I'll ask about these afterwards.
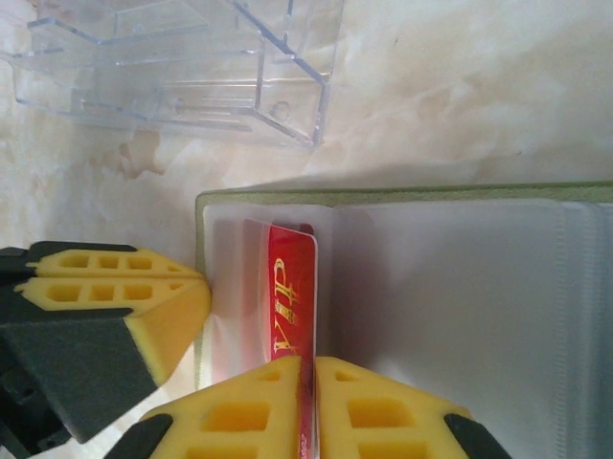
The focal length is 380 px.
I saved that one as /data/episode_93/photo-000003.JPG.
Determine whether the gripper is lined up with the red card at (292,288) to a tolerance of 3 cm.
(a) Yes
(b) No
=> a
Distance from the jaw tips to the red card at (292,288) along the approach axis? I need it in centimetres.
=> 1.5 cm.
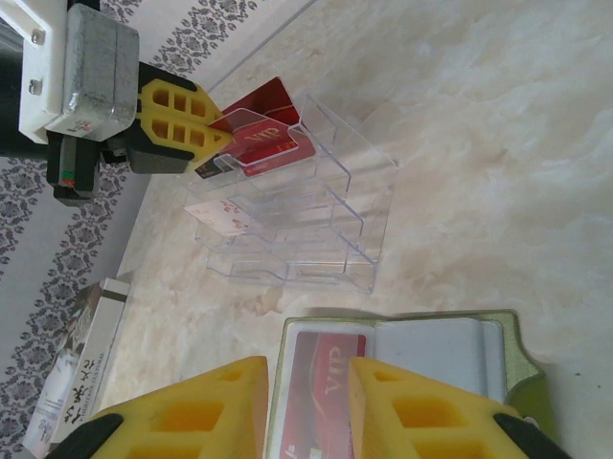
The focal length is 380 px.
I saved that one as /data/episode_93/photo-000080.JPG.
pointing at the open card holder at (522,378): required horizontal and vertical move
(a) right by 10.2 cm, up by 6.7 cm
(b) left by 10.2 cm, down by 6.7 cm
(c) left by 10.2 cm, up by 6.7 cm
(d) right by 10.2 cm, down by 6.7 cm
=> d
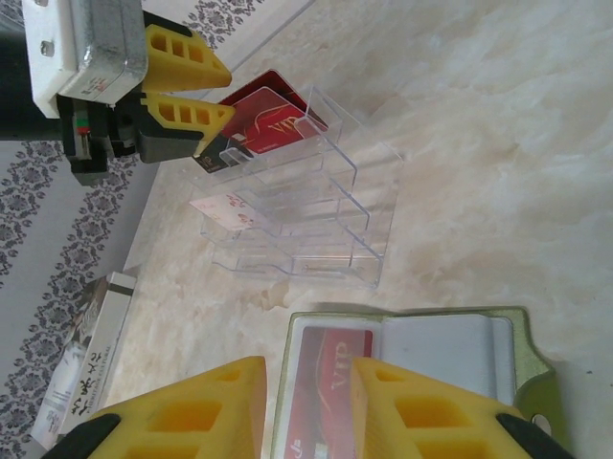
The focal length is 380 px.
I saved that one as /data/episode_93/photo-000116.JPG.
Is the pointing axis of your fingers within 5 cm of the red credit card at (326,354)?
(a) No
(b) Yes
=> a
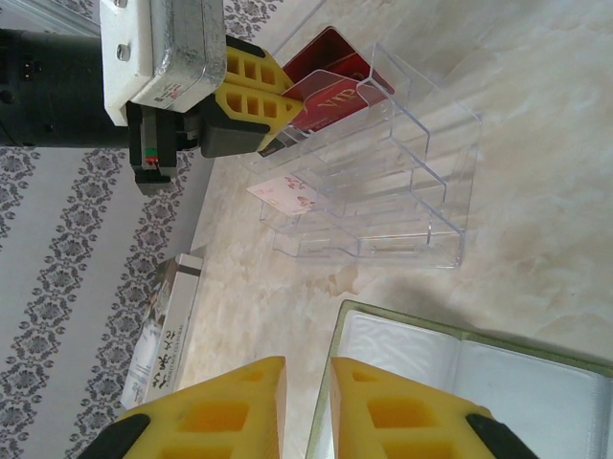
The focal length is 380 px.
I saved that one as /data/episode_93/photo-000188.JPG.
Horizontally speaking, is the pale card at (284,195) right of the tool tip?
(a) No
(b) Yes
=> a
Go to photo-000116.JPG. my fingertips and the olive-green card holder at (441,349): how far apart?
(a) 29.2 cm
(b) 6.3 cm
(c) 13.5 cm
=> c
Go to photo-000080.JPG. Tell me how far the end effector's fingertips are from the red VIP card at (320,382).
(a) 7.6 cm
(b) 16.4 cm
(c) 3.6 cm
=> b
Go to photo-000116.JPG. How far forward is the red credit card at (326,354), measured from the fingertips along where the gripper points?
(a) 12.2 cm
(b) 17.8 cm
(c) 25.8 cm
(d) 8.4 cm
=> a
